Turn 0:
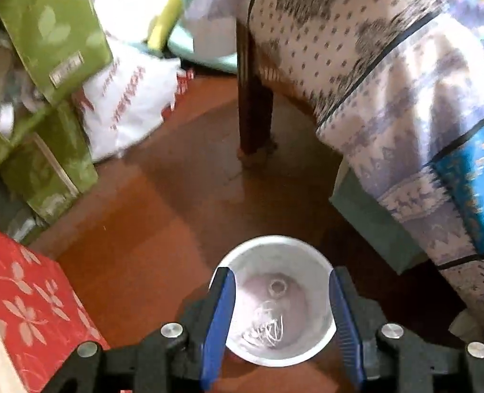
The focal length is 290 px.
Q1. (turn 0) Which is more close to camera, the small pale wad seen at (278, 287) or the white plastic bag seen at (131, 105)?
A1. the small pale wad

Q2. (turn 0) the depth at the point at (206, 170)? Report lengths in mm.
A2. 704 mm

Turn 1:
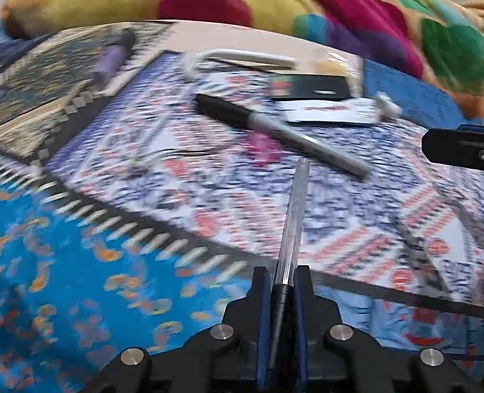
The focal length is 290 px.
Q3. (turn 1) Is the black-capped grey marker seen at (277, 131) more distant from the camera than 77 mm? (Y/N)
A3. Y

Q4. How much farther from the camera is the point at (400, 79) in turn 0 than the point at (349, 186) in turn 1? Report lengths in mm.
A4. 51 mm

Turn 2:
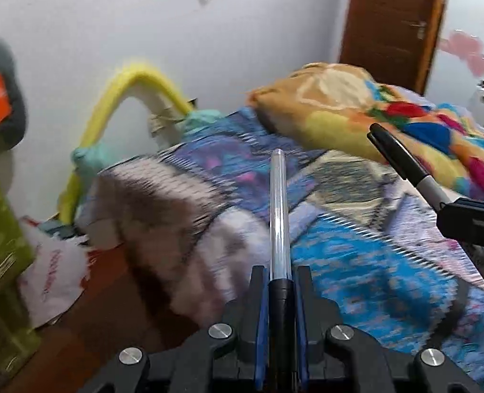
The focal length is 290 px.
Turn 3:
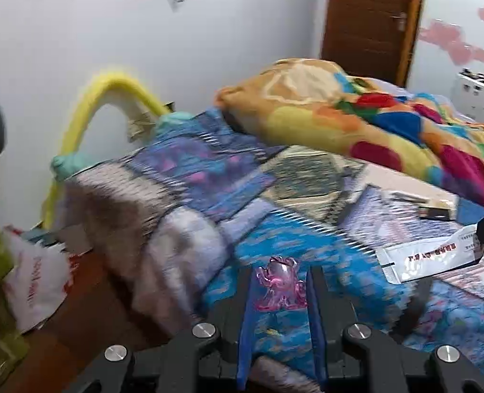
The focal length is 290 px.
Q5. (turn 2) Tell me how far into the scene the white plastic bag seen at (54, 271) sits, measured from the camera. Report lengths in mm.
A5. 724 mm

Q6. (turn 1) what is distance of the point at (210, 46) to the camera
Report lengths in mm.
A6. 264 mm

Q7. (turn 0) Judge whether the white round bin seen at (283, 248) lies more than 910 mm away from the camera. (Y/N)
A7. N

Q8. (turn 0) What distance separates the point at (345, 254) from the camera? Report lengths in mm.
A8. 592 mm

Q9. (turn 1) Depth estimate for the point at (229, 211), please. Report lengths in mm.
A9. 153 mm

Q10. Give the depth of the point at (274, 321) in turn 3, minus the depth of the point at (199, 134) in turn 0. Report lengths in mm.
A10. -391 mm

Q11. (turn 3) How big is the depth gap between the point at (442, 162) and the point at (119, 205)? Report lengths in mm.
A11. 132 mm

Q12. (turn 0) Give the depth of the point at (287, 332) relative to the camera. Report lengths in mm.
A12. 484 mm

